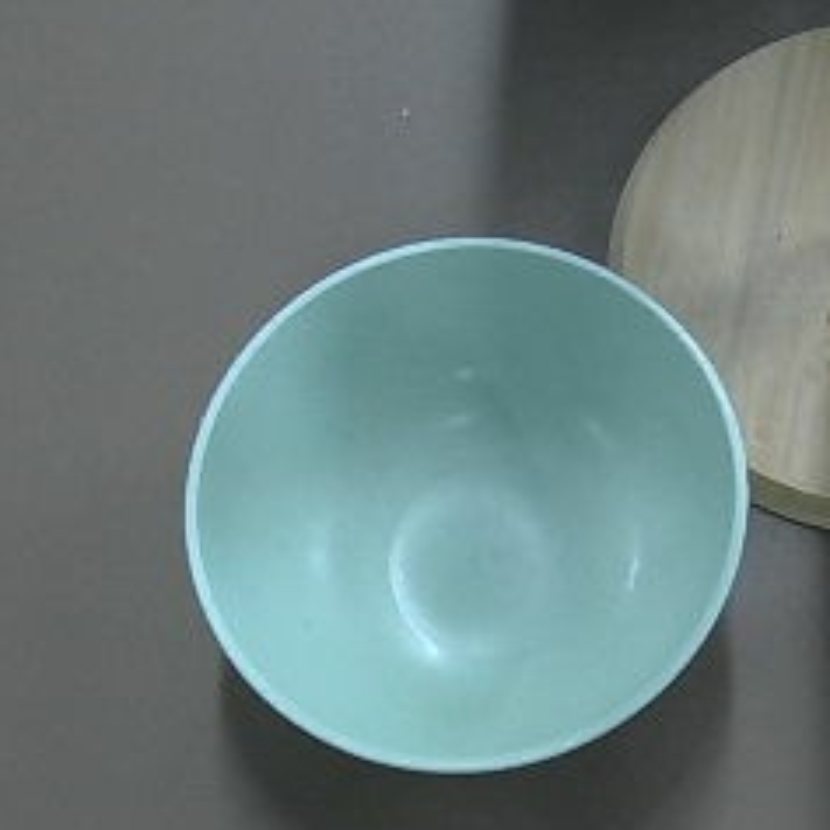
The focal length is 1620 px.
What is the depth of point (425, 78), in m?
0.48
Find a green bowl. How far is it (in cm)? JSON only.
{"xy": [471, 467], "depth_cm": 43.7}
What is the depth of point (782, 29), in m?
0.48
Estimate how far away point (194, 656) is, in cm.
44.0
